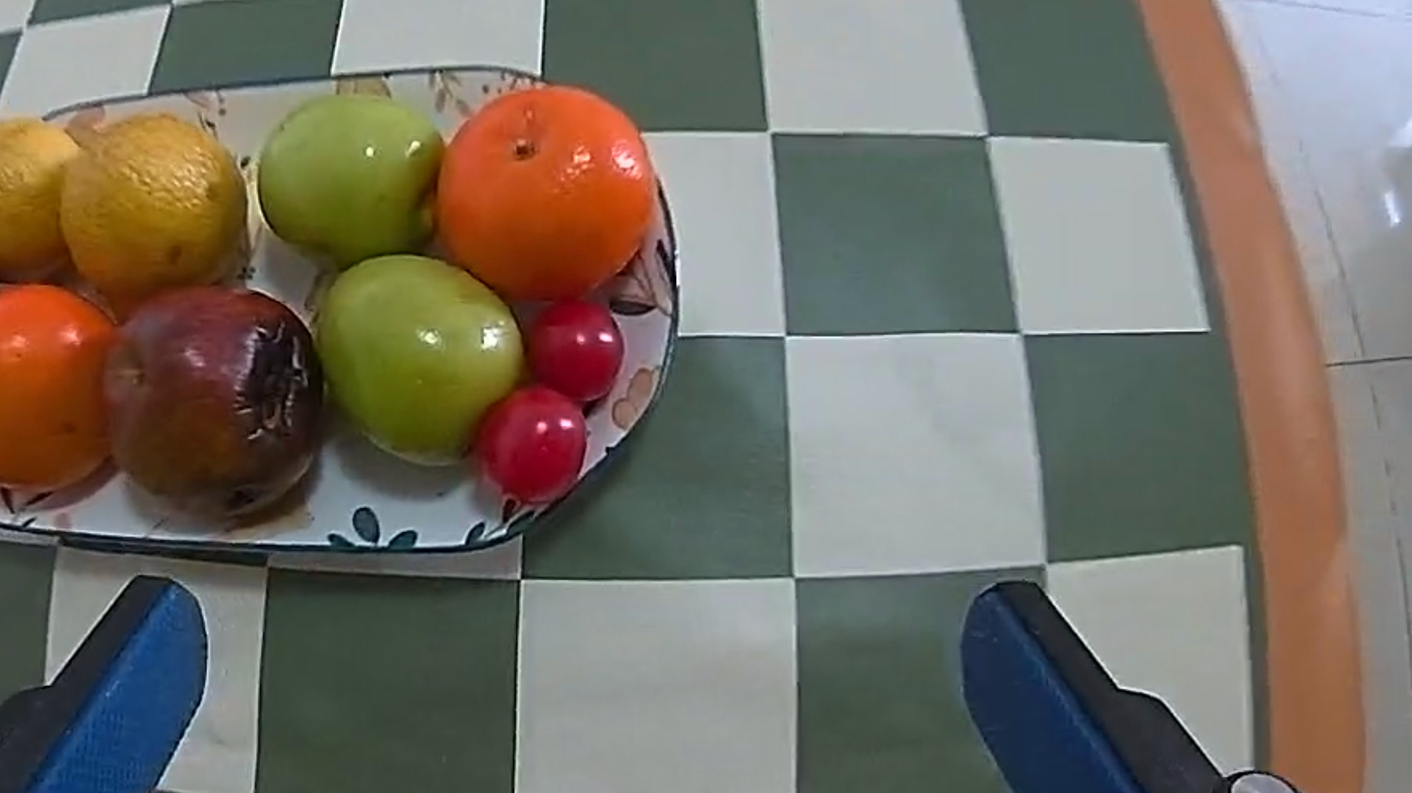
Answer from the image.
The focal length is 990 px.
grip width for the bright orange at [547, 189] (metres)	0.060
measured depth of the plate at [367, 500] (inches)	10.9
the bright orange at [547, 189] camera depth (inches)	10.2
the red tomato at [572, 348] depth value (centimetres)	26.5
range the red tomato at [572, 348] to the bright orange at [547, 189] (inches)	1.7
